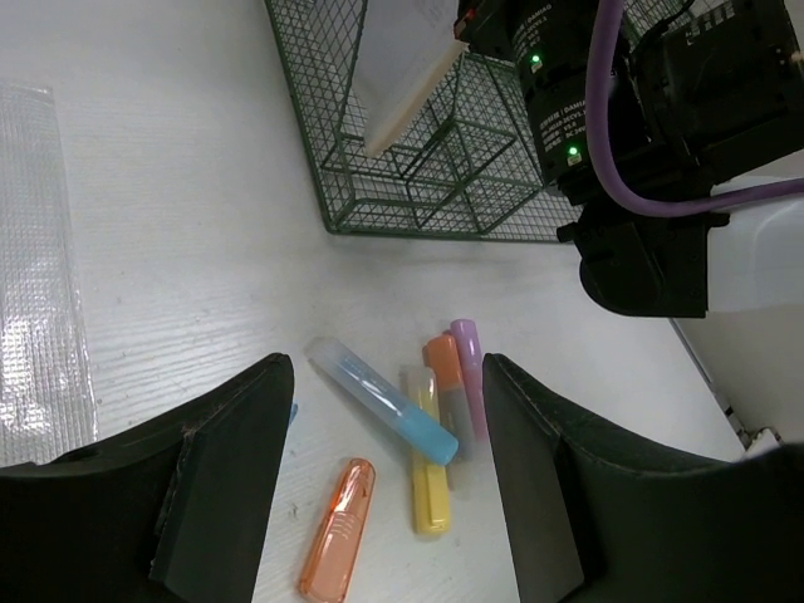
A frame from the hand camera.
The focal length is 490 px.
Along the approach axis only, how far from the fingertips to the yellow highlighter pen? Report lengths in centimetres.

3.1

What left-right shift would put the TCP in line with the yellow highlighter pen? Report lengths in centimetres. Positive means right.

2.3

